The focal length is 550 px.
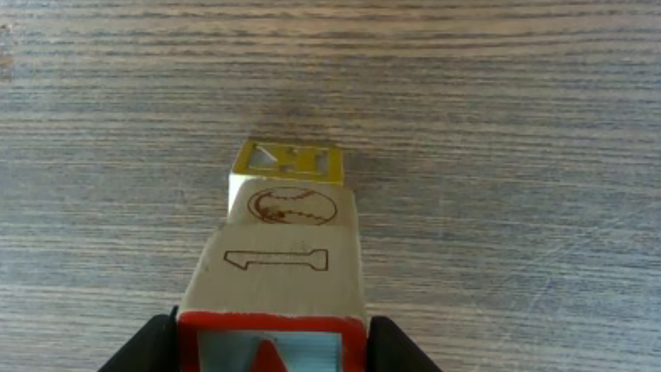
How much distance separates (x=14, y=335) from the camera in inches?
7.74

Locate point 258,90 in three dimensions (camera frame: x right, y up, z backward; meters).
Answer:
(-0.022, 0.029, -0.162)

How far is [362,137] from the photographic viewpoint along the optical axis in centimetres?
16.8

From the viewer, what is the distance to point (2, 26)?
15.3 cm

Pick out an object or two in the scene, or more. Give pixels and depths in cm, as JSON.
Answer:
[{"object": "tower", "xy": [274, 273], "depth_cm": 9.4}]

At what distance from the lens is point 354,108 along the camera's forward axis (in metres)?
0.165

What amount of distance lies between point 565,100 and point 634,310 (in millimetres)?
77

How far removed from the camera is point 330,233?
0.109m

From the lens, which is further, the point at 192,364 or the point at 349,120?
the point at 349,120

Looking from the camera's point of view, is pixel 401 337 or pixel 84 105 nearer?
pixel 401 337

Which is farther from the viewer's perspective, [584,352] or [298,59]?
[584,352]

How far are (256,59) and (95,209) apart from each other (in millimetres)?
75

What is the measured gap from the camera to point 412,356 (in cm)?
8.0

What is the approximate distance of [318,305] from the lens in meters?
0.087

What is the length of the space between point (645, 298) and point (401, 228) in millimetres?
83

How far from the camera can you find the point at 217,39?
0.512 ft

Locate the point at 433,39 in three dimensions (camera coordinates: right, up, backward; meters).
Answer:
(0.029, 0.042, -0.157)

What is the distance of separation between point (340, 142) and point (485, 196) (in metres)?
0.048
